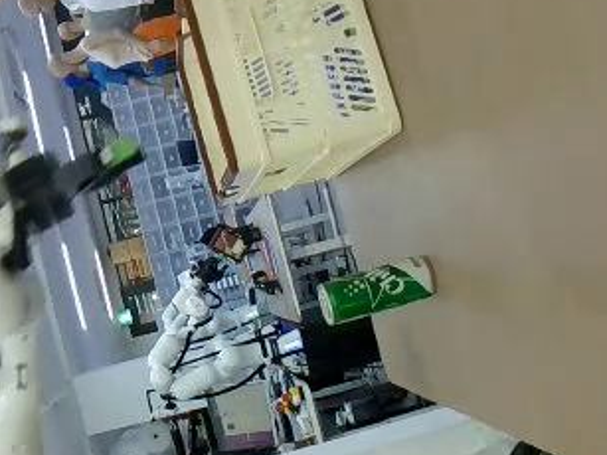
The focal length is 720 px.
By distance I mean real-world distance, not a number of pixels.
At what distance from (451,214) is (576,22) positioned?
0.31 m

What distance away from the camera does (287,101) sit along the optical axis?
0.76 metres

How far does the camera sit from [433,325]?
838 millimetres

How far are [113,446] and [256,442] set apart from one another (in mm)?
1160

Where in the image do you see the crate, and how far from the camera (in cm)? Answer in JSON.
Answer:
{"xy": [287, 70], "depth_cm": 76.6}

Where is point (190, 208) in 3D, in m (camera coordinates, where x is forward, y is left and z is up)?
(5.180, 0.816, 0.142)

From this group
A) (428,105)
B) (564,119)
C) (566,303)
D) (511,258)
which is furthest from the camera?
(428,105)

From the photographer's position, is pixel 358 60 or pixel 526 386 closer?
pixel 526 386

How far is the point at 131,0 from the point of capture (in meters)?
3.81

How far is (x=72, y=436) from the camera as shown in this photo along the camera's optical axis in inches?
177.48

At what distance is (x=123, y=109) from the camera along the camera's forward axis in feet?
17.12

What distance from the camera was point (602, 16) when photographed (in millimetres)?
383

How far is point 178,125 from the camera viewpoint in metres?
5.19

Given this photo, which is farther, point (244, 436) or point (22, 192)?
point (244, 436)

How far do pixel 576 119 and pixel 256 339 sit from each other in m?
3.10

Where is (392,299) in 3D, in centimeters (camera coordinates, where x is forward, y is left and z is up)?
(80.8, -10.2, -8.1)

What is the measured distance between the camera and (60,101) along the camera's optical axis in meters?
5.58

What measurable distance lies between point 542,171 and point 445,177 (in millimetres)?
196
